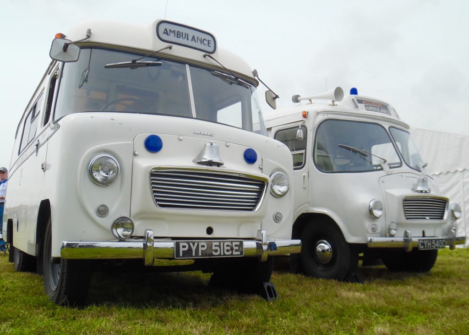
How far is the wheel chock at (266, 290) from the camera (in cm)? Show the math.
Edges: (256, 293), (277, 293)
True size ≈ 21.7 cm
Size in the image = 277 − 256 = 21 px
Focal length ≈ 460 px
Depth = focal length × true size / size in the image = 460 × 21.7 / 21 = 475.3 cm
